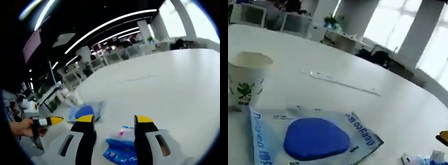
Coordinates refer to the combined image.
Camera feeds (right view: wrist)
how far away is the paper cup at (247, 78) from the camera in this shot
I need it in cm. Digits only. 17.6
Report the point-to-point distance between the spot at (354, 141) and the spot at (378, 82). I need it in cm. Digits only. 50.8
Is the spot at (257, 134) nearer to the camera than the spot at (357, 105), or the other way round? spot at (257, 134)
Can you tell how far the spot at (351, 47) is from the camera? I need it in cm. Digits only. 347.5
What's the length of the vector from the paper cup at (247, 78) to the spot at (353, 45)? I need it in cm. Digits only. 339.4
